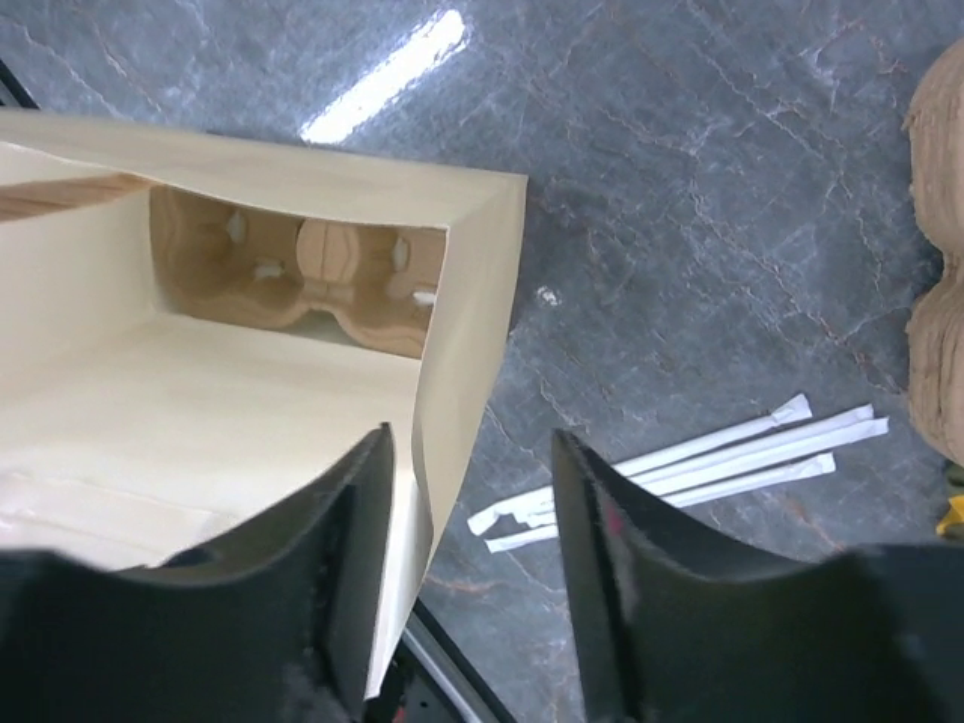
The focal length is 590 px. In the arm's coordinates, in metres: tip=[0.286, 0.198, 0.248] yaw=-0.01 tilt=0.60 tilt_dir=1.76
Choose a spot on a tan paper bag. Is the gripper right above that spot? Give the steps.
Tan paper bag: pixel (155, 425)
Where the gripper would land: (524, 292)
Error right in the picture ≈ -0.144 m
Error up in the picture ≈ -0.030 m
Picture right, in the arm's axes = (cos(yaw), sin(yaw)) = (cos(-0.01), sin(-0.01)) = (1.000, -0.010)
Picture up, in the arm's axes = (-sin(yaw), cos(yaw)) = (0.010, 1.000)
Move = error right * picture right + error up * picture up = -0.144 * (1.000, -0.010) + (-0.030) * (0.010, 1.000) = (-0.144, -0.029) m
New position = tip + move = (0.286, 0.198) + (-0.144, -0.029) = (0.142, 0.169) m
Distance to move = sqrt((-0.144)^2 + (-0.029)^2) = 0.147 m
Lined up (within 0.02 m)? 0.147 >= 0.02, so no
